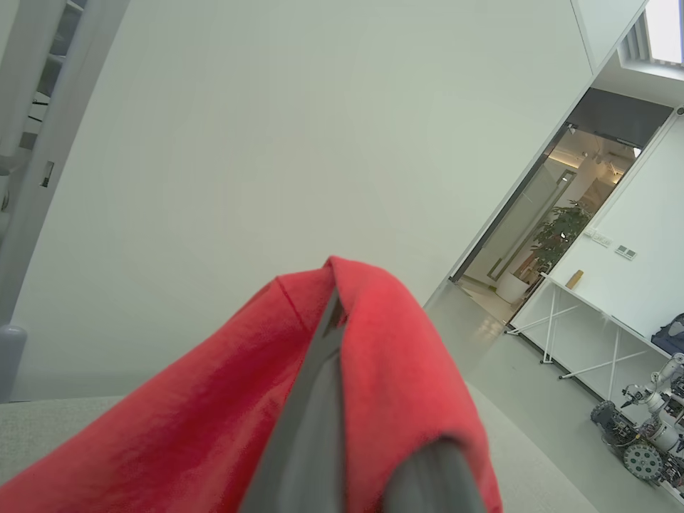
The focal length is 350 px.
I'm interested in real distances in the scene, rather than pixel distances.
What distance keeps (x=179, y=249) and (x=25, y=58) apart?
0.30 m

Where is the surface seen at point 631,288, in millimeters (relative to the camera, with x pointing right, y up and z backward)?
(2449, -267, -2812)

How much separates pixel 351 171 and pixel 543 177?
3964 millimetres

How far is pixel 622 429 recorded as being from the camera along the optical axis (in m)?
2.14

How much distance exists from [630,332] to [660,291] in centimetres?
40.3

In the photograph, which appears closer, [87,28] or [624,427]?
[87,28]

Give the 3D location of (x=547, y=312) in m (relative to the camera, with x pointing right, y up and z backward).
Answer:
(1.961, -0.527, -3.225)

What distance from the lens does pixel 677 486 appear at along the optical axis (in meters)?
1.88

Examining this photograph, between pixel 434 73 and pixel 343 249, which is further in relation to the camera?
pixel 343 249

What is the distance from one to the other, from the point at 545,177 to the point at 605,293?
1.52 metres

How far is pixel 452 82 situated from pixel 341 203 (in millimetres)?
317

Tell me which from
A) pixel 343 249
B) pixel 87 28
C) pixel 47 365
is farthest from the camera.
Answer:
pixel 343 249

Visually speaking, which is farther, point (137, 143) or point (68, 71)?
point (137, 143)

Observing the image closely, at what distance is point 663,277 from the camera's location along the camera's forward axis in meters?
2.68

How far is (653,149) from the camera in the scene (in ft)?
9.92

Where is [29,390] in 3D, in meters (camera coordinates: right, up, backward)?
(-0.531, -0.227, -0.572)

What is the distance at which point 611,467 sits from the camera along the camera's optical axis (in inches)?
74.76

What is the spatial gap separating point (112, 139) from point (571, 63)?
984mm

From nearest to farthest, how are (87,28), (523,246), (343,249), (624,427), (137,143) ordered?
1. (87,28)
2. (137,143)
3. (343,249)
4. (624,427)
5. (523,246)

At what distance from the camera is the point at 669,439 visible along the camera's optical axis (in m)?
1.91

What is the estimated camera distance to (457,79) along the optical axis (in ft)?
2.28

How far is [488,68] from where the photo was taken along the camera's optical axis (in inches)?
28.31

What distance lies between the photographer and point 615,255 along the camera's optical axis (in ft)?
9.76
